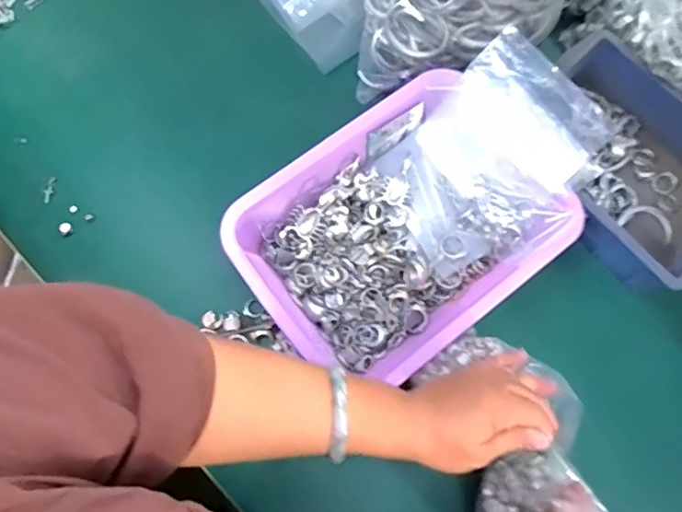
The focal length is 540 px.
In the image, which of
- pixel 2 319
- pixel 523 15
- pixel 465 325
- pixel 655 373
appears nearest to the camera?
pixel 2 319

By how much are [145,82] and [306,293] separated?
336mm

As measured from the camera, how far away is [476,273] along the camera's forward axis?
0.558 meters

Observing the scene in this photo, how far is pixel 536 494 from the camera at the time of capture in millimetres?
470

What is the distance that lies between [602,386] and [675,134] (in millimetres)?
343

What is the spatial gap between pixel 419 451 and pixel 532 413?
8.6 cm

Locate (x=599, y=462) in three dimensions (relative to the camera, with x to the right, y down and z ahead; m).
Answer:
(0.347, 0.277, 0.729)

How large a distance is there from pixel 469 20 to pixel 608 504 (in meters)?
0.623

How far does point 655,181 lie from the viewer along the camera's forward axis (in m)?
0.609

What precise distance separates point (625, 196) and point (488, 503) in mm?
360

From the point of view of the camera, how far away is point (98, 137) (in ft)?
2.040

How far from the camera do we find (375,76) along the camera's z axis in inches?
24.47

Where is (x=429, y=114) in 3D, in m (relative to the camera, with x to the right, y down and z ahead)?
(0.094, -0.150, 0.574)

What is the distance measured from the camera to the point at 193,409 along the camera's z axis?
0.287 metres

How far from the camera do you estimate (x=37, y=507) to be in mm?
195

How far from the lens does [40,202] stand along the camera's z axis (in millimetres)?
571

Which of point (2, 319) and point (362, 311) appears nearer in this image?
point (2, 319)

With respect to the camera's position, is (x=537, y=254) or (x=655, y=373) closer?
(x=537, y=254)

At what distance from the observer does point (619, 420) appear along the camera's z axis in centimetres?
72.1

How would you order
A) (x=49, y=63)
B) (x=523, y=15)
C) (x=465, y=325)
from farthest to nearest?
(x=49, y=63) > (x=523, y=15) > (x=465, y=325)

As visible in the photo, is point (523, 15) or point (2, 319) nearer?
point (2, 319)

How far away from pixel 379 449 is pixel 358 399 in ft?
0.127

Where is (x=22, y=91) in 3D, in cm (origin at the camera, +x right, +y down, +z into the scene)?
(-36.0, -18.6, 61.3)
